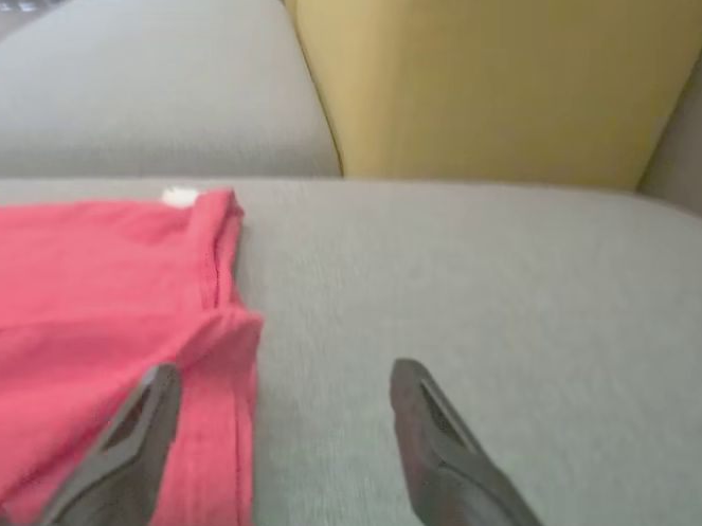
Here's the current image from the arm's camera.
- From where the camera stands, is the spot at pixel (x=652, y=236) or the spot at pixel (x=683, y=152) closer?
- the spot at pixel (x=652, y=236)
- The yellow cushion at pixel (x=499, y=39) is how far from the camera in centimetres? Round it. Write numbers in words.
- fifty centimetres
- Q: distance between the spot at pixel (x=311, y=36) and the yellow cushion at pixel (x=499, y=39) in centimetres? Round it. Write numbers in words.
- fifty-nine centimetres
- distance from camera to the spot at pixel (x=477, y=475) in centimetres? Round it. Write numbers in words.
- eight centimetres
- Which of the two, the spot at pixel (x=501, y=266) or the spot at pixel (x=311, y=36), is further from the camera?
- the spot at pixel (x=311, y=36)
- Could you check which is nearer to the camera, the spot at pixel (x=675, y=61) or the spot at pixel (x=245, y=523)?
- the spot at pixel (x=245, y=523)
- The spot at pixel (x=675, y=61) from the spot at pixel (x=652, y=236), distance in centimetres? Round it. Write numbers in words.
- twenty-three centimetres
